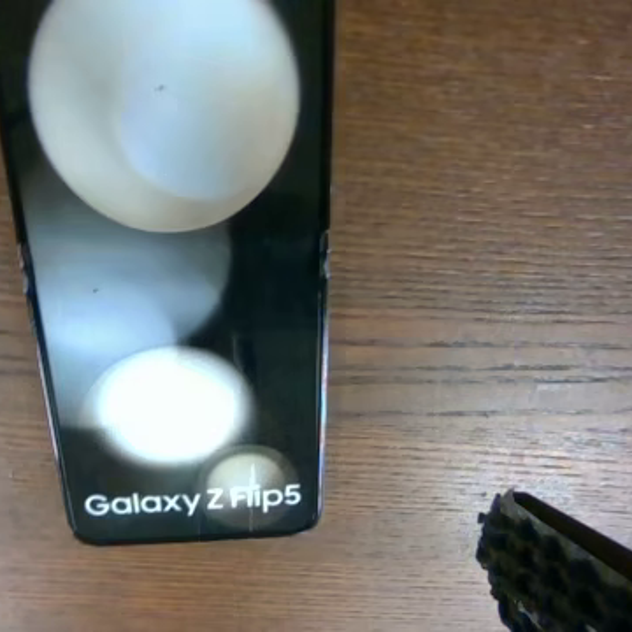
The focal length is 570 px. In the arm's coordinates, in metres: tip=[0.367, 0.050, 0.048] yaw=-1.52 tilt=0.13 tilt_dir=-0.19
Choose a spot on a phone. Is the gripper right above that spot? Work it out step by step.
Phone: at (165, 93)
Where the gripper would land: (224, 386)
Gap right in the image ≈ -0.013 m
Gap up in the image ≈ 0.069 m
Image right, in the arm's axes = (cos(yaw), sin(yaw)) = (cos(-1.52), sin(-1.52)) = (0.051, -0.999)
Image up, in the arm's axes = (-sin(yaw), cos(yaw)) = (0.999, 0.051)
Move = gap right * image right + gap up * image up = -0.013 * (0.051, -0.999) + 0.069 * (0.999, 0.051) = (0.068, 0.017) m
New position = tip + move = (0.367, 0.050) + (0.068, 0.017) = (0.435, 0.067) m
Distance to move = sqrt(0.068^2 + 0.017^2) = 0.070 m
Lined up (within 0.02 m)? 0.070 >= 0.02, so no
